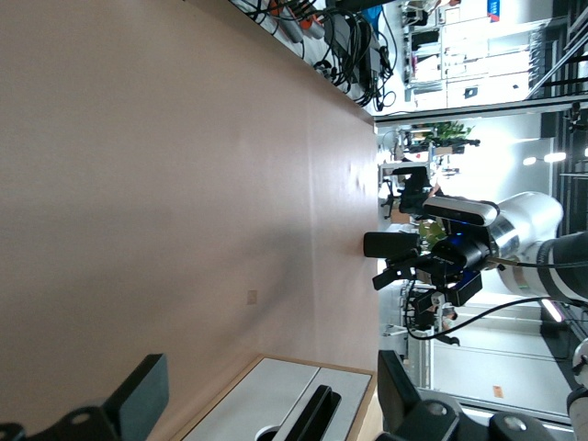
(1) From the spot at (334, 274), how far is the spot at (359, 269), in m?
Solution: about 0.297 metres
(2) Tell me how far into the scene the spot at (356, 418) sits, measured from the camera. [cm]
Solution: about 43.9 centimetres
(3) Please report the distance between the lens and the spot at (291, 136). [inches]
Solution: about 29.2 inches
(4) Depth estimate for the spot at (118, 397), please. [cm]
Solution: about 11.6 centimetres
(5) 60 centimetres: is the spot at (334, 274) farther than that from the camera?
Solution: yes
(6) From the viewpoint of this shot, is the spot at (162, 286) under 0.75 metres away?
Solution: yes
